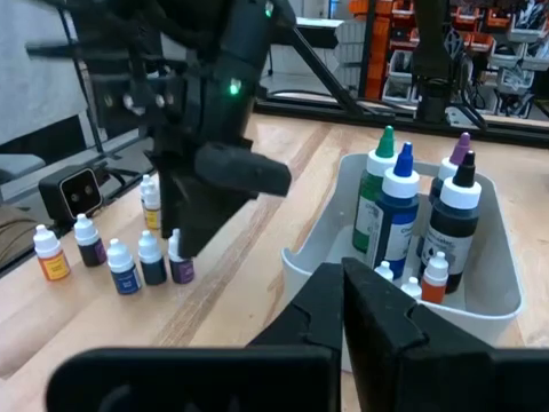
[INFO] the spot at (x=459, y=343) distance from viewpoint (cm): 6
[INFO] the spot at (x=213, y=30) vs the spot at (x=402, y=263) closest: spot at (x=213, y=30)
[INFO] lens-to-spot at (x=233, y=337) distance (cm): 27
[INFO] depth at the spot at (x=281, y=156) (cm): 56
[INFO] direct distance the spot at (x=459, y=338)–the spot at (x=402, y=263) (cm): 26
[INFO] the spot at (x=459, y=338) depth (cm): 6
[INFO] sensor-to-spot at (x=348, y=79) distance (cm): 261
